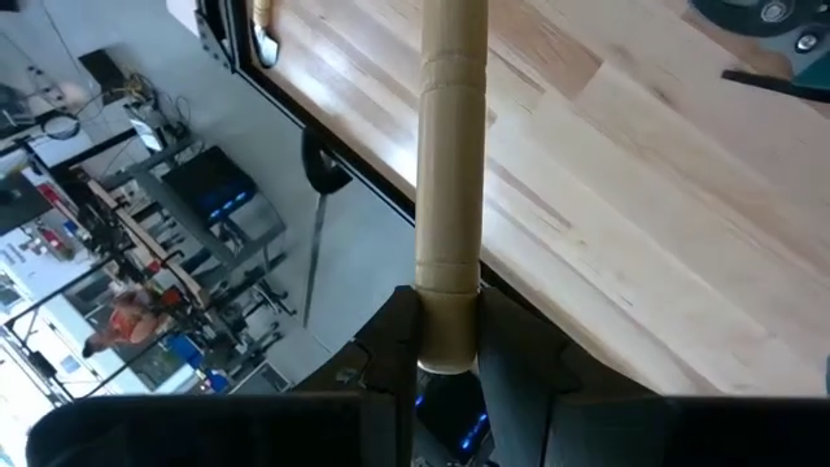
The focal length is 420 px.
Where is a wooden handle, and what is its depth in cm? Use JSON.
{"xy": [454, 40], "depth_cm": 9.8}
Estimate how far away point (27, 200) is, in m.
3.422
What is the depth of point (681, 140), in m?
0.276
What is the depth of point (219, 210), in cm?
308.2
